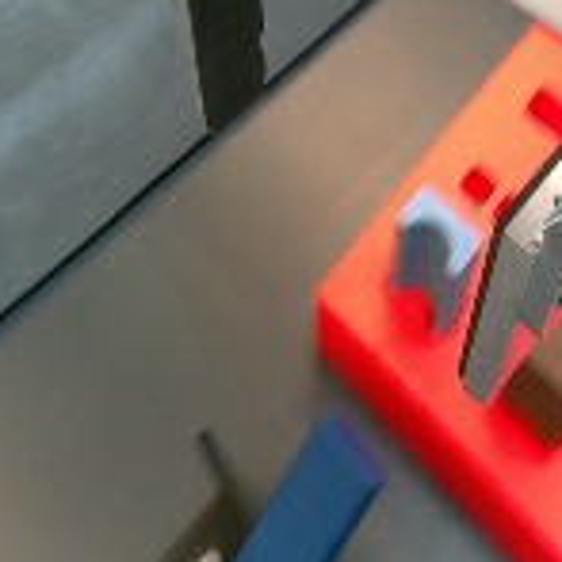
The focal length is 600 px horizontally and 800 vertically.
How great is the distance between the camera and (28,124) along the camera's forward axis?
0.41 m

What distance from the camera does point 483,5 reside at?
497 mm

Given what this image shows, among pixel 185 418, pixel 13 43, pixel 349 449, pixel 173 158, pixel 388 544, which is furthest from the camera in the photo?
pixel 173 158

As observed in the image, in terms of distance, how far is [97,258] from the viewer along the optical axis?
16.69 inches

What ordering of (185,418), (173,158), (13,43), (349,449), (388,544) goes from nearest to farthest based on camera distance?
(349,449) → (388,544) → (185,418) → (13,43) → (173,158)

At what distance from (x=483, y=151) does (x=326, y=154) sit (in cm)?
11.8

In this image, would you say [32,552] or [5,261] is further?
[5,261]

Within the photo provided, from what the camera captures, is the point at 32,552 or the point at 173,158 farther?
the point at 173,158

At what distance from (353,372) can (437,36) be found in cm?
24.2

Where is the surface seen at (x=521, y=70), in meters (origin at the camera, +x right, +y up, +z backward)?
(0.163, 0.107, -0.400)

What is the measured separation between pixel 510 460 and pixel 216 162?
0.26 m

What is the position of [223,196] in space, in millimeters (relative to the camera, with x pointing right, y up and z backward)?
(-41, 45, -437)

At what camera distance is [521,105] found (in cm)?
38.8

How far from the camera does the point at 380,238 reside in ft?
1.17

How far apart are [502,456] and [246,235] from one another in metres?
0.21

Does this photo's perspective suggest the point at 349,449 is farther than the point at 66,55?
No

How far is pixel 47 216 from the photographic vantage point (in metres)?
0.41

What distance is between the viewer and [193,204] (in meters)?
0.44

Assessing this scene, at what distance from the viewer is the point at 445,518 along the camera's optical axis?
13.22 inches

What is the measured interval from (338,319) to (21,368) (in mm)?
210

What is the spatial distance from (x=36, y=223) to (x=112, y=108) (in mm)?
78

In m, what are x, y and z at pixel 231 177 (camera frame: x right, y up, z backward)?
(-0.036, 0.056, -0.443)

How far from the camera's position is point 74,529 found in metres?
0.35
